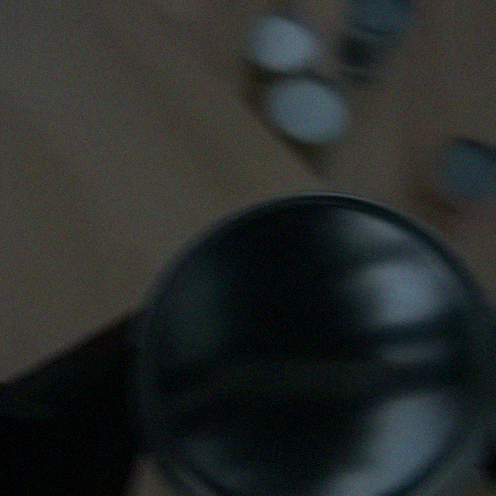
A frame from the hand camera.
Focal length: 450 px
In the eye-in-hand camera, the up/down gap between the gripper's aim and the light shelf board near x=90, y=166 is 11 mm up.
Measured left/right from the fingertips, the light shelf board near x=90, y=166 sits 126 mm left.
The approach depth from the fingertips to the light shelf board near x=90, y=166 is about 186 mm.
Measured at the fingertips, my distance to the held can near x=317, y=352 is 26 mm.
